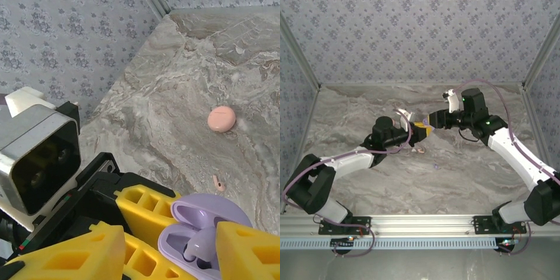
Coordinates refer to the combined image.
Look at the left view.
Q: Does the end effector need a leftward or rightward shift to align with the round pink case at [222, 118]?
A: right
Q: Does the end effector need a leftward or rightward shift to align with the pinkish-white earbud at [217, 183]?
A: right
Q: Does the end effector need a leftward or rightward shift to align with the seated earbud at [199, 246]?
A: right
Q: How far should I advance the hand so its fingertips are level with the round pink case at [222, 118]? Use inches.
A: 12.5
